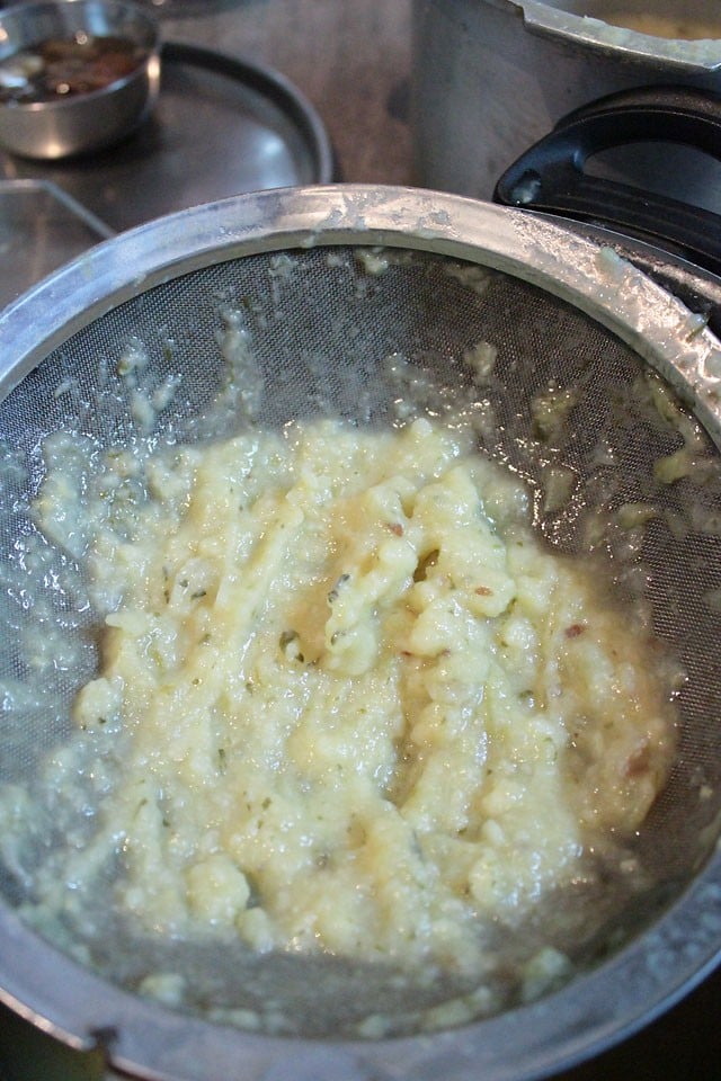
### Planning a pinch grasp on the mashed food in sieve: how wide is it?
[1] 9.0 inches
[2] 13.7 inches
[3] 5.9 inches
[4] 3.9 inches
3

